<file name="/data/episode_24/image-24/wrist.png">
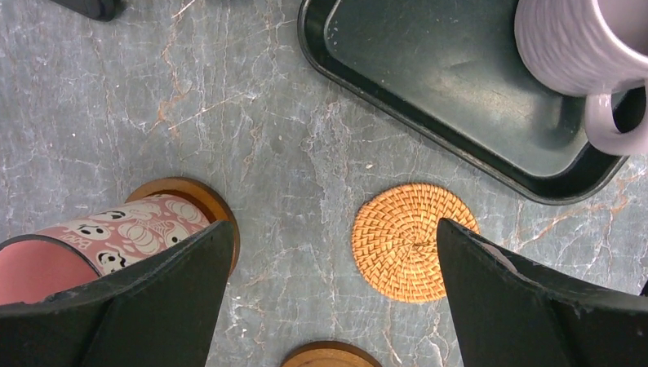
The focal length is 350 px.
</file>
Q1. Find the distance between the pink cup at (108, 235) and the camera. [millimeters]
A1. 206

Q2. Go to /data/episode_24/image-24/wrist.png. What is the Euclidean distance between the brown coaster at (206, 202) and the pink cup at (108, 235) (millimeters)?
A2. 93

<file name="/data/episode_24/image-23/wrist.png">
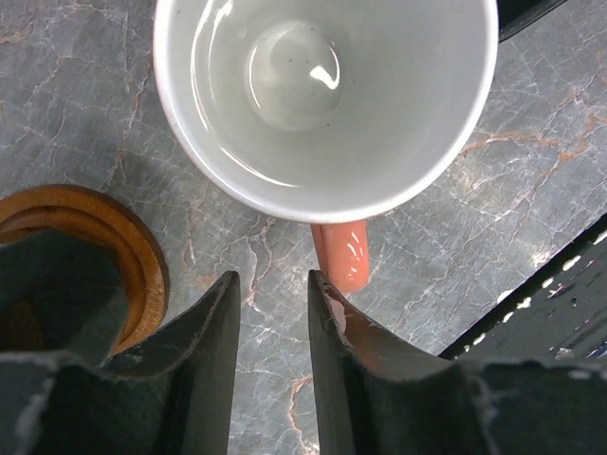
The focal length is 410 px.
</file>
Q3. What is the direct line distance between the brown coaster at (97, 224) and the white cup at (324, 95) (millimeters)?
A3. 132

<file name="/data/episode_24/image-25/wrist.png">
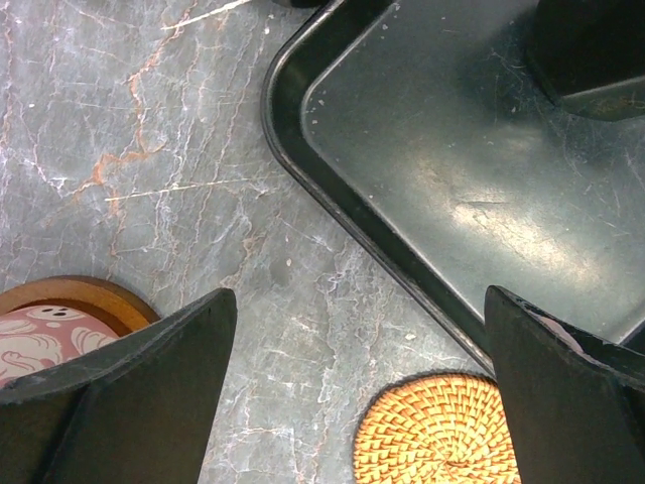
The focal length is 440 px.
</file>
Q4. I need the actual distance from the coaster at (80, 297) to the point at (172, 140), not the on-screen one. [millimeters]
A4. 90

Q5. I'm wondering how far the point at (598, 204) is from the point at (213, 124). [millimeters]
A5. 200

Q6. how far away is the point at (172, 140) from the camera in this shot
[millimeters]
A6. 225

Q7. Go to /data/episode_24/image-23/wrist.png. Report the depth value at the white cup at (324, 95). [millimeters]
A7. 197

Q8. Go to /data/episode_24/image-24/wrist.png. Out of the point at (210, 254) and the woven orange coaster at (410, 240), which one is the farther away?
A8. woven orange coaster at (410, 240)

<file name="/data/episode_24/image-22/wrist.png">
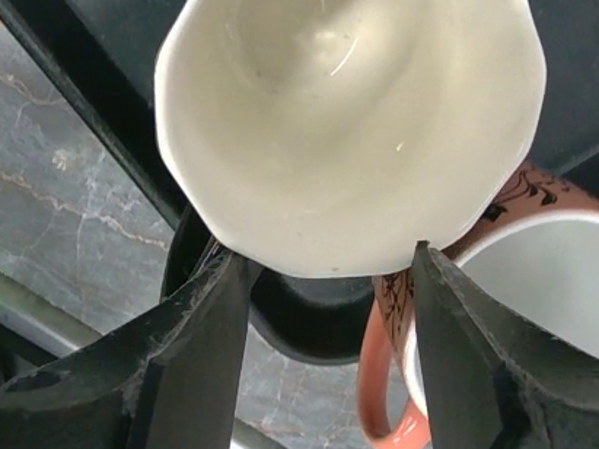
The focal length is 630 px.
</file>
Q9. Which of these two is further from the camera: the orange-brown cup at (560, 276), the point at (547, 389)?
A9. orange-brown cup at (560, 276)

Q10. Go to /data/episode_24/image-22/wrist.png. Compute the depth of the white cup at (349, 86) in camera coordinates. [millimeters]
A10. 173

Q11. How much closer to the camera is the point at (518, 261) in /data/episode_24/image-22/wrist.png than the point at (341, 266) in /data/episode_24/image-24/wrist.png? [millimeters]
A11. 88

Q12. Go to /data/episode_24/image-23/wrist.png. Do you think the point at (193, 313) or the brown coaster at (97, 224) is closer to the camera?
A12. point at (193, 313)

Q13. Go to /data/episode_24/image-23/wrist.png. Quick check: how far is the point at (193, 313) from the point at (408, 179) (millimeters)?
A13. 64

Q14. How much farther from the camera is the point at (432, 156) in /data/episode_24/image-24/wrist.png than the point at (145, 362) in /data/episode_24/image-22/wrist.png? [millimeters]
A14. 183

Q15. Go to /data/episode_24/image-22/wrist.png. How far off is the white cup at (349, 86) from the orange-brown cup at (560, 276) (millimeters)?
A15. 94

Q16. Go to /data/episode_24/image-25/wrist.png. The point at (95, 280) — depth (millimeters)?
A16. 231

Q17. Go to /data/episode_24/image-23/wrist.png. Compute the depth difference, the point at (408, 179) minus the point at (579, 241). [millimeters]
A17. -132

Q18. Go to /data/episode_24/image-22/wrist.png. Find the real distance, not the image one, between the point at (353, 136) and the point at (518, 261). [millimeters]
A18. 77

